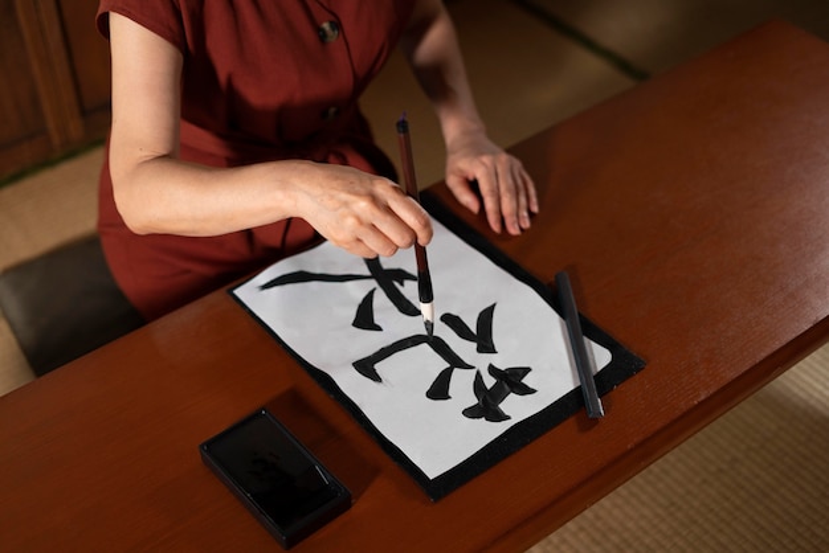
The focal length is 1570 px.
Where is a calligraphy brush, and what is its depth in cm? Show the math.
Position in the image: (419, 249)
Edge pixels: (403, 114), (429, 336)
Apparent size = √((429 − 403)² + (336 − 114)²) = 224 px
Real size ≈ 22.0 cm
Depth = focal length × real size ÷ apparent size = 1570 × 22.0 ÷ 224 = 154.2 cm
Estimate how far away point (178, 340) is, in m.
1.624
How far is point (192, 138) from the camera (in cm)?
189.0
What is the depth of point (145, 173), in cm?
167.4
